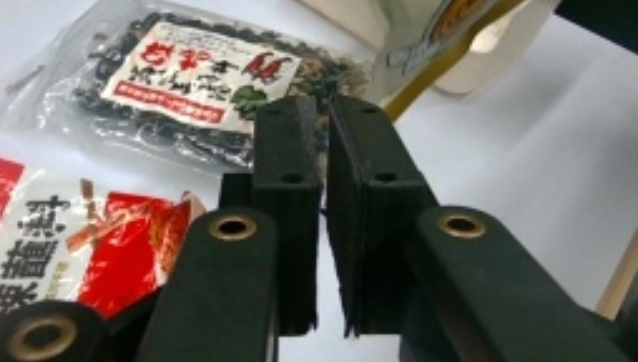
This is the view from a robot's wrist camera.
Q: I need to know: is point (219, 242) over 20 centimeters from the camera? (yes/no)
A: No.
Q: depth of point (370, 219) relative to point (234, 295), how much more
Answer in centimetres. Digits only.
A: 2.1
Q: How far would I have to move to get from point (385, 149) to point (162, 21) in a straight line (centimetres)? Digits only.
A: 38.3
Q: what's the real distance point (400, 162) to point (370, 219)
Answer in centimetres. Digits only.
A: 1.3
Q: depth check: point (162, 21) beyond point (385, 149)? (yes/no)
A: Yes.
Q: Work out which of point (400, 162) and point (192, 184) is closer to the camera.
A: point (400, 162)
